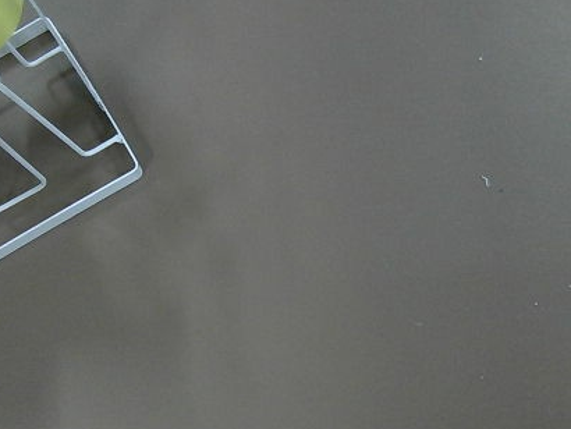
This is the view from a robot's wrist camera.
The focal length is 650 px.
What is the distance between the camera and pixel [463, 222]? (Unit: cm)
The depth is 42.1 centimetres.
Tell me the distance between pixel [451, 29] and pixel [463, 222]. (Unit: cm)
Around 13.6 centimetres.
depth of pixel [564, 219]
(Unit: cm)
Approximately 42.2 centimetres.
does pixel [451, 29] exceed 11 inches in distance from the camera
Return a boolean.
True
